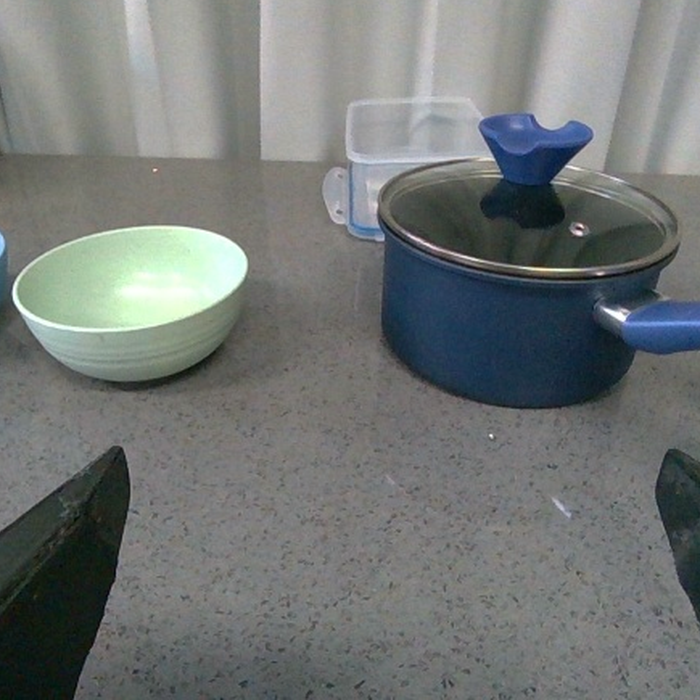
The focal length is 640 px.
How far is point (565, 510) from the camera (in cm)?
28.7
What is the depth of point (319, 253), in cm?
52.4
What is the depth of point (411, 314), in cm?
35.8
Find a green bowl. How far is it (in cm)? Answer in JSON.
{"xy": [129, 304], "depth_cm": 42.5}
